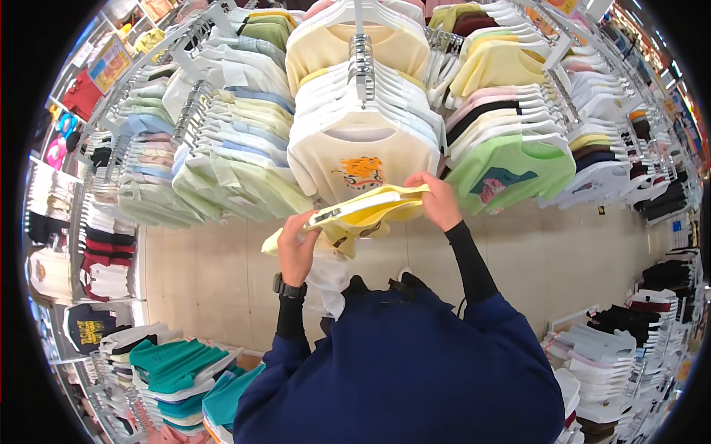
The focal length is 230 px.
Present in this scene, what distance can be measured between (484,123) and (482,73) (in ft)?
0.531

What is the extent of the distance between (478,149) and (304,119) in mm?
493

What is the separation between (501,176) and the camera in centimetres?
72.4

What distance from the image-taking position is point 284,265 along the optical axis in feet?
1.242

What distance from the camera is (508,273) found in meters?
1.635

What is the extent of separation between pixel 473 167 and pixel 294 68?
61.6 centimetres

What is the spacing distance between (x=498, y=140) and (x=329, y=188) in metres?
0.594

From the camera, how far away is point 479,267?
0.403 metres

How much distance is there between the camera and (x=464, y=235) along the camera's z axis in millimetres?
400

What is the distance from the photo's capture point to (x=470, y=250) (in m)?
0.403

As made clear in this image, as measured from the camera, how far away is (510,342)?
0.276 metres

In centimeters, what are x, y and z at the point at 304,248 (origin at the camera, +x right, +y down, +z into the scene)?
(-12.0, 3.2, 38.8)

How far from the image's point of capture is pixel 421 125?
0.523m

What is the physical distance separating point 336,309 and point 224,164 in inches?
19.28

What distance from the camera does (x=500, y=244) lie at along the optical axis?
61.23 inches

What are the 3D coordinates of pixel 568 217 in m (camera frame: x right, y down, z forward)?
(2.001, -0.130, 1.666)

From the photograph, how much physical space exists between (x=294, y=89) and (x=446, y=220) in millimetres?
627

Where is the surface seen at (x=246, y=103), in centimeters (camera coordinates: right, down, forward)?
(-38.3, -38.6, 53.4)
